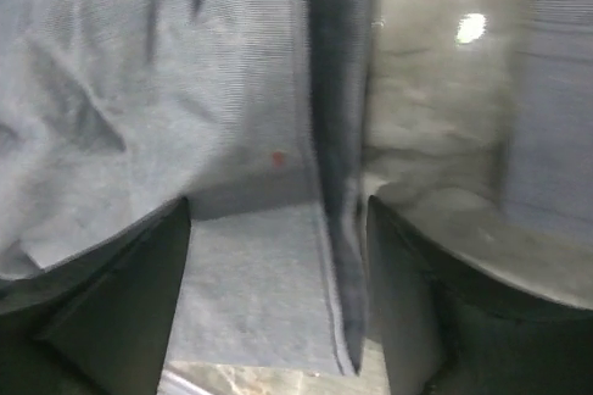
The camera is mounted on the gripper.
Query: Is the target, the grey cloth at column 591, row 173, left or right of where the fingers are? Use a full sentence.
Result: The side of the gripper that the grey cloth at column 591, row 173 is on is the right.
